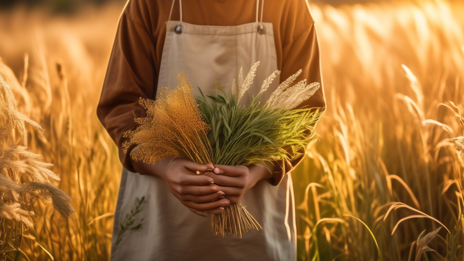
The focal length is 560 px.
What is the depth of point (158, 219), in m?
1.381
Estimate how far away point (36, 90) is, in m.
1.836
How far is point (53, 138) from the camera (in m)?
1.821
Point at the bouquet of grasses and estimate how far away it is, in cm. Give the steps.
Position in the image: (227, 130)
Opposite edges: (124, 142), (317, 121)
Size in pixels = √((317 − 124)² + (142 − 121)²) = 194 px
True size ≈ 42.0 cm
Depth = focal length × true size / size in pixels = 560 × 42.0 / 194 = 121.2 cm
